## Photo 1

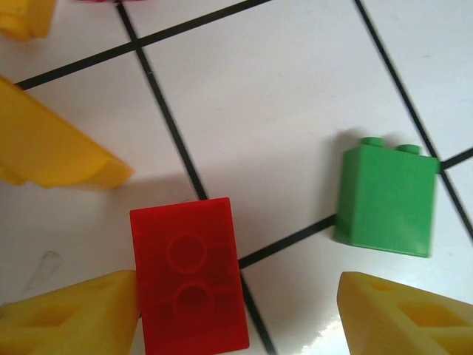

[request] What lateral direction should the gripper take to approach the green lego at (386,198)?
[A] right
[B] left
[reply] A
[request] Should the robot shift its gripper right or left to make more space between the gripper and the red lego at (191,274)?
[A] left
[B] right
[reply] B
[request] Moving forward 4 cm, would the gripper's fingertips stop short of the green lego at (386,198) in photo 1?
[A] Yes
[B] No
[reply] B
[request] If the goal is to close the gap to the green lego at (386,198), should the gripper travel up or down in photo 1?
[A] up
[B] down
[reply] A
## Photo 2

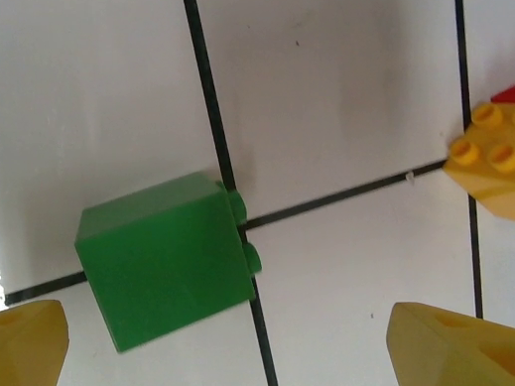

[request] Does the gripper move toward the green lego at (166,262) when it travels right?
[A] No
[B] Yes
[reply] A
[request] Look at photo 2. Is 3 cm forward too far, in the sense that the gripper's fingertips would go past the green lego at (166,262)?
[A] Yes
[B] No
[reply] A
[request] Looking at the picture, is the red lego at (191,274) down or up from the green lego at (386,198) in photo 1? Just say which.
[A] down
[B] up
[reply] A
